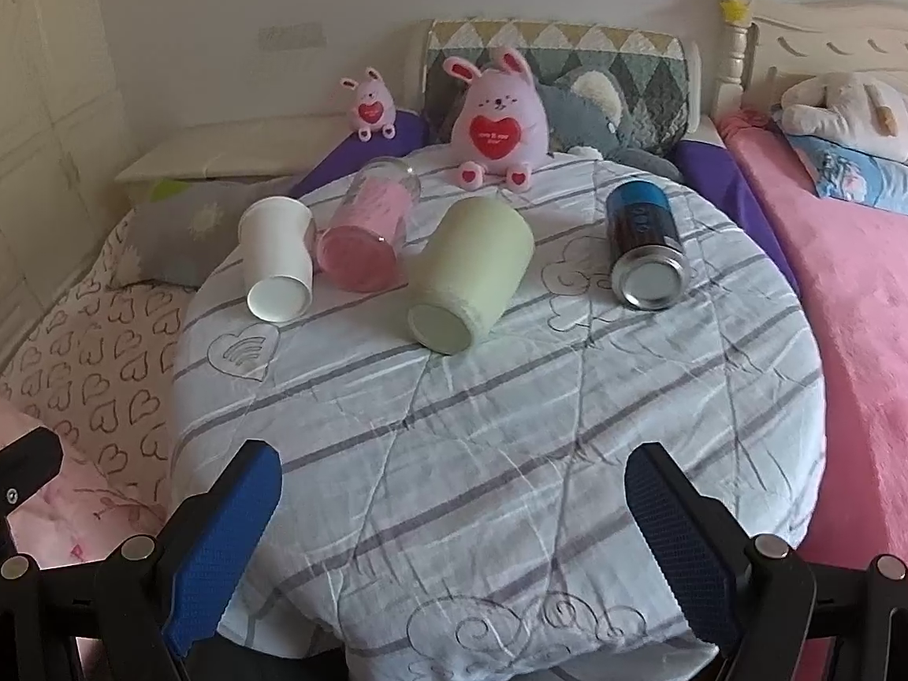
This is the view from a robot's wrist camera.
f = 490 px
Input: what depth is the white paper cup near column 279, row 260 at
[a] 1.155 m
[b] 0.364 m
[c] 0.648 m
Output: [b] 0.364 m
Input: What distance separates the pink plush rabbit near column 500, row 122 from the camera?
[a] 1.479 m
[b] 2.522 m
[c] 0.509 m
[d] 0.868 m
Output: [c] 0.509 m
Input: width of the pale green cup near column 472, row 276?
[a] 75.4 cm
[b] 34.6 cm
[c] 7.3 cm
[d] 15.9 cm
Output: [c] 7.3 cm
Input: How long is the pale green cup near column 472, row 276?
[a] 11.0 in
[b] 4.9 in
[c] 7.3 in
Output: [b] 4.9 in
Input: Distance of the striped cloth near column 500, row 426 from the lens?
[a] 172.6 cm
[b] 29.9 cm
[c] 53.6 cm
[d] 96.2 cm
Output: [b] 29.9 cm
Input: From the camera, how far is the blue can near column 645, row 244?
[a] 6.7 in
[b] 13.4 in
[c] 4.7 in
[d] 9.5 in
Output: [b] 13.4 in
